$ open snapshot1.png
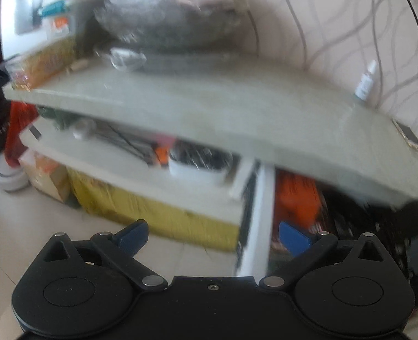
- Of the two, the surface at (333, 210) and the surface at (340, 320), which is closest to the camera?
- the surface at (340, 320)
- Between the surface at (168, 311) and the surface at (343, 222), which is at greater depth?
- the surface at (343, 222)
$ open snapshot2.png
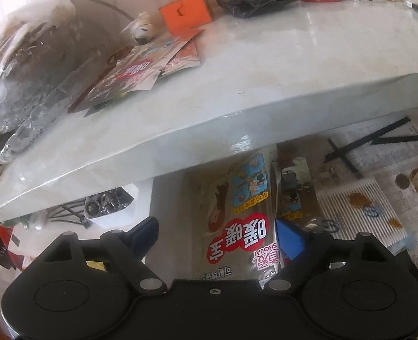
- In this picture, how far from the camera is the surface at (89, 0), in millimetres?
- approx. 311 mm
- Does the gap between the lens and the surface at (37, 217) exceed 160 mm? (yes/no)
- yes
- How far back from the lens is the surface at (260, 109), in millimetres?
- approx. 109 mm
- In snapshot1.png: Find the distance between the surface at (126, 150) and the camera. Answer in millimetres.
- approx. 351 mm
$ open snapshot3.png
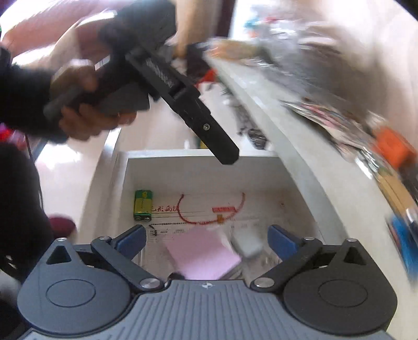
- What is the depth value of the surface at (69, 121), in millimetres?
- approx. 145 mm
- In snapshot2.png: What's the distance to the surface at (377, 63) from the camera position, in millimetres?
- approx. 96 mm
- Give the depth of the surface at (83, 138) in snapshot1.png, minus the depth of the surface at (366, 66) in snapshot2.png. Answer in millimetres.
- 263 mm
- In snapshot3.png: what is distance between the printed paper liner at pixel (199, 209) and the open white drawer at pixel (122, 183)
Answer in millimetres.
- approx. 119 mm
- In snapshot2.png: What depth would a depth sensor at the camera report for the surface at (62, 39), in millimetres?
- approx. 232 mm
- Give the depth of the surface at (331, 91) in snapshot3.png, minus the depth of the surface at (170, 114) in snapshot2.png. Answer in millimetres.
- 221 mm
